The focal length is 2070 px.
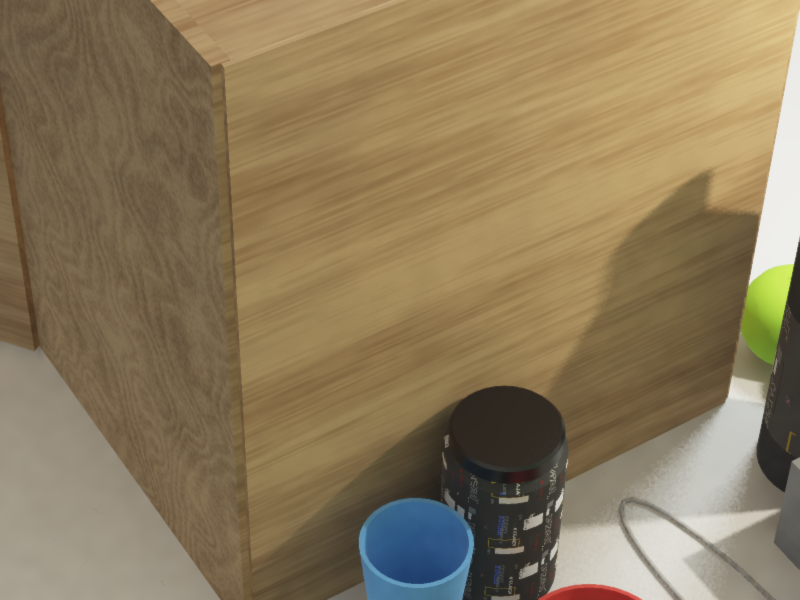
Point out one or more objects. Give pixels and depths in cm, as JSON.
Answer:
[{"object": "jar", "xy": [507, 489], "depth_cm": 129.4}]

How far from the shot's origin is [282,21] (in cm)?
106.9

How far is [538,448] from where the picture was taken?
1295 millimetres

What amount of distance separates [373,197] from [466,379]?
0.202 metres

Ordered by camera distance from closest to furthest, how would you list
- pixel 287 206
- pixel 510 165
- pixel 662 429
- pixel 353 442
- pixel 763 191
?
1. pixel 287 206
2. pixel 510 165
3. pixel 353 442
4. pixel 763 191
5. pixel 662 429

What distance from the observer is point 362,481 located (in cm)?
133.1

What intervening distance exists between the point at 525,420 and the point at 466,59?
0.902 feet

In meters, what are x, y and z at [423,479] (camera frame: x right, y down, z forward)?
(0.016, 0.119, 1.369)

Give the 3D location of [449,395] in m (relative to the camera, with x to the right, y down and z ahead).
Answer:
(0.032, 0.061, 1.326)

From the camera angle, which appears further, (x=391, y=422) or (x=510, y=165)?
(x=391, y=422)

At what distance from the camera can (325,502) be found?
52.08 inches

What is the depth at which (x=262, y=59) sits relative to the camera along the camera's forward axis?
105.2cm

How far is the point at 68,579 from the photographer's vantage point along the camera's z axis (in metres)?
1.402

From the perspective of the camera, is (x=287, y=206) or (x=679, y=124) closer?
(x=287, y=206)

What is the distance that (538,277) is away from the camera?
51.24 inches

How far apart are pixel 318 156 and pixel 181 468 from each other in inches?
12.47

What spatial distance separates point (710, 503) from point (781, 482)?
53mm

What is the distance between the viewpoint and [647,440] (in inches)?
59.05
